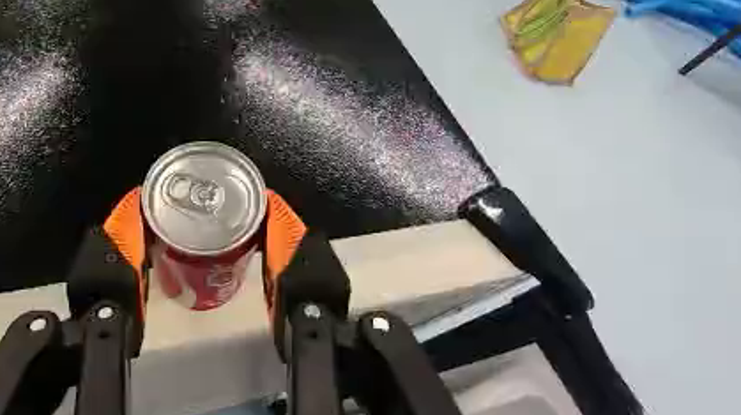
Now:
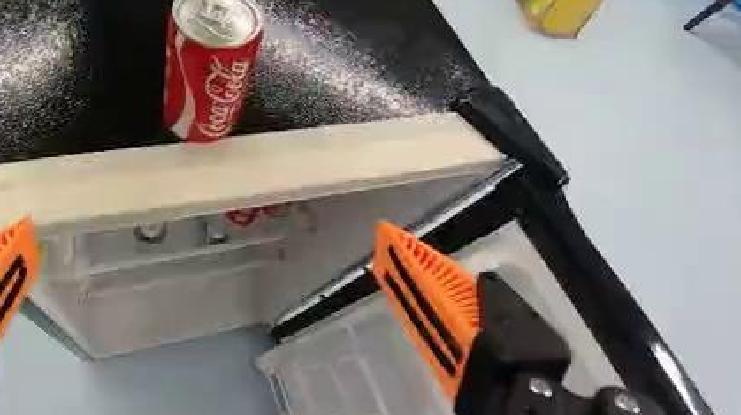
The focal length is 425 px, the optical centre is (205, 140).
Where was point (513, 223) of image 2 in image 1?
[533, 348]
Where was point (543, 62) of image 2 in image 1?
[541, 110]
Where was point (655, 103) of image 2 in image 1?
[656, 150]
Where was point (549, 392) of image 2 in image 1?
on the gripper
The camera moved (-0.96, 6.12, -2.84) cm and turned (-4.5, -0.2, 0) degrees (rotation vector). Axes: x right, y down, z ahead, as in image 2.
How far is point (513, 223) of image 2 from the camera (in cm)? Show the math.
Match in image 1: (533, 348)
Lens distortion: small
With the camera's turn undone = (533, 348) rotated by (4.5, 0.2, 0) degrees = (524, 309)
Disparity in y = 309 - 223 = 86 px
Pixels from centre = 309 - 140 = 169 px
Depth = (focal length * move down - pixels from centre * move ahead) / disparity = (425 * 6.12 - 169 * (-2.84)) / 86 = (2601 - (-479.96)) / 86 = 3080.96 / 86 = 35.8 cm
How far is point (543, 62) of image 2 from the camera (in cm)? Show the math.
Match in image 1: (541, 110)
Lens distortion: small
With the camera's turn undone = (541, 110) rotated by (4.5, 0.2, 0) degrees = (546, 76)
Disparity in y = 76 - 62 = 14 px
Pixels from centre = 76 - 140 = -64 px
Depth = (focal length * move down - pixels from centre * move ahead) / disparity = (425 * 6.12 - (-64) * (-2.84)) / 14 = (2601 - 181.76) / 14 = 2419.24 / 14 = 172.8 cm
